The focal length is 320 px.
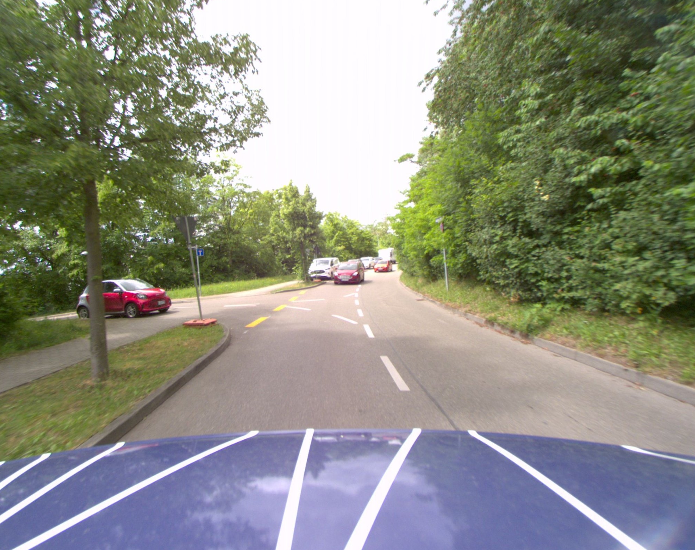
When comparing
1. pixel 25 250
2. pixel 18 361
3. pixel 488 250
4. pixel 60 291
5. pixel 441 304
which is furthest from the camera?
pixel 60 291

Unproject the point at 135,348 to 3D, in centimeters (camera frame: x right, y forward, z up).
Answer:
(-459, 630, -159)

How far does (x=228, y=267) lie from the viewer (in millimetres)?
29074

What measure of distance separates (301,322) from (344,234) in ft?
176

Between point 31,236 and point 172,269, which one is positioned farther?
point 172,269

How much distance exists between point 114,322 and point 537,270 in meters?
13.5

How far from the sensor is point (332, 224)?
5556cm

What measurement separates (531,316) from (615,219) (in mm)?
2768

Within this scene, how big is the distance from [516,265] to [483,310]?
6.04 feet

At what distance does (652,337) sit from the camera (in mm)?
4865

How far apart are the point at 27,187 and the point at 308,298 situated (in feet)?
42.2

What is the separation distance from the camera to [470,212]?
29.6ft

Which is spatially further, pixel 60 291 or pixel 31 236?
pixel 60 291

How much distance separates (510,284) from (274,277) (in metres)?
23.8

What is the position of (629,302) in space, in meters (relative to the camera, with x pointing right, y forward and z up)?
(3.70, 4.71, -0.37)

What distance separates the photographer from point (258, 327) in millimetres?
8704

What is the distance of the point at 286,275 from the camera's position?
31354 millimetres

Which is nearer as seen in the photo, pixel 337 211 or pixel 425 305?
pixel 425 305

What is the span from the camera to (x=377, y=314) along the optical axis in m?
10.7

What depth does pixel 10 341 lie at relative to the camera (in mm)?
5994

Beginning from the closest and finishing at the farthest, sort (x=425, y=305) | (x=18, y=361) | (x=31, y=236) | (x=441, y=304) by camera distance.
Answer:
(x=31, y=236)
(x=18, y=361)
(x=441, y=304)
(x=425, y=305)

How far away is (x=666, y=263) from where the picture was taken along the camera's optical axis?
5026 millimetres

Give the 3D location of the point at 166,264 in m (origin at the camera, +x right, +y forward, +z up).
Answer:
(-16.37, 26.52, 0.98)
